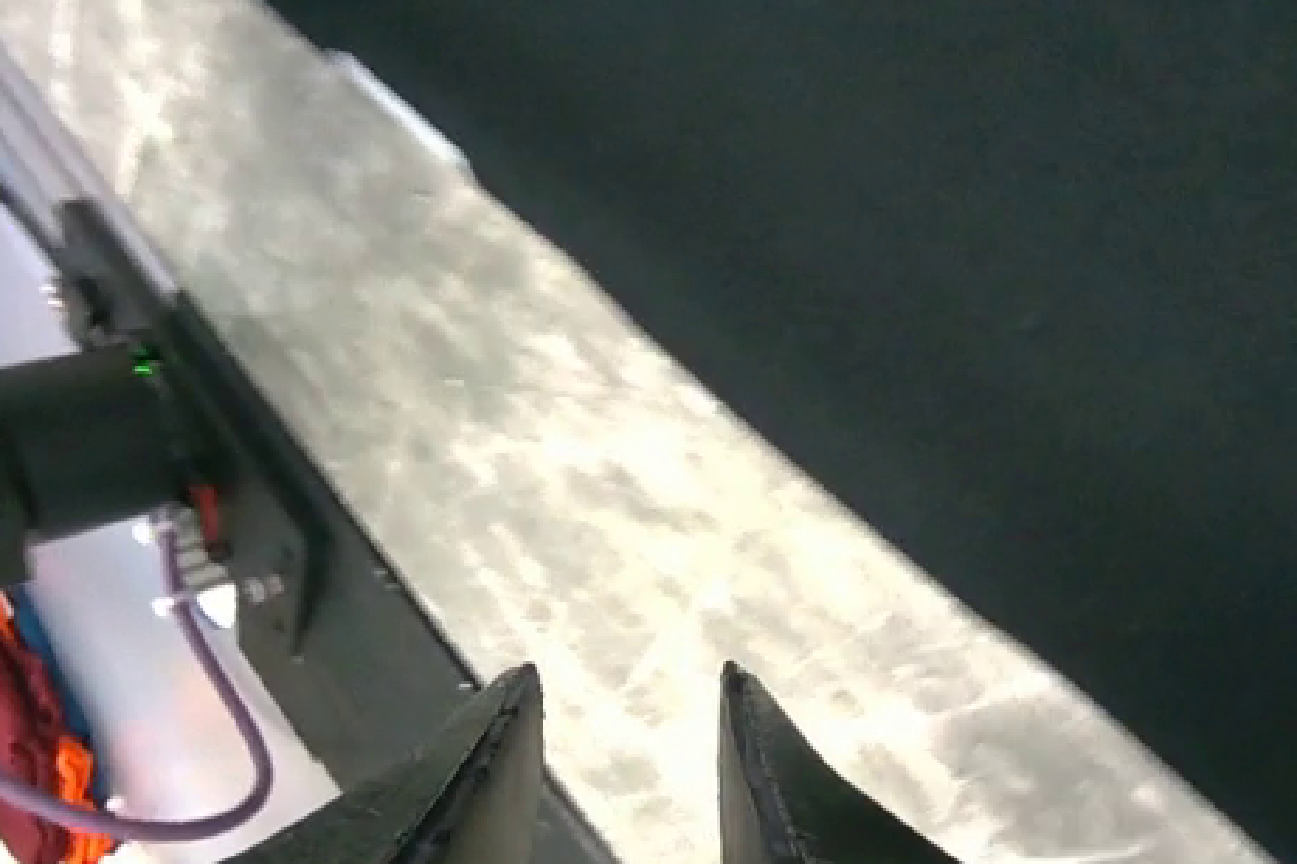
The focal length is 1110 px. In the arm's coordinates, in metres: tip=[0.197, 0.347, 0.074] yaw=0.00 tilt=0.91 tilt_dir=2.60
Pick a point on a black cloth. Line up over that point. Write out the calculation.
Black cloth: pixel (1098, 223)
Going straight down, the gripper lands at: (907, 560)
Offset right in the image ≈ 0.025 m
Offset up in the image ≈ 0.058 m
Image right, in the arm's axes = (cos(yaw), sin(yaw)) = (cos(0.00), sin(0.00)) = (1.000, 0.000)
Image up, in the arm's axes = (-sin(yaw), cos(yaw)) = (0.000, 1.000)
Move = offset right × image right + offset up × image up = 0.025 × (1.000, 0.000) + 0.058 × (0.000, 1.000) = (0.025, 0.058) m
Target = tip + move = (0.197, 0.347) + (0.025, 0.058) = (0.222, 0.405) m
Distance to move = √(0.025² + 0.058²) = 0.063 m
Lined up to begin with (within 0.02 m)? 0.063 ≥ 0.02, so no
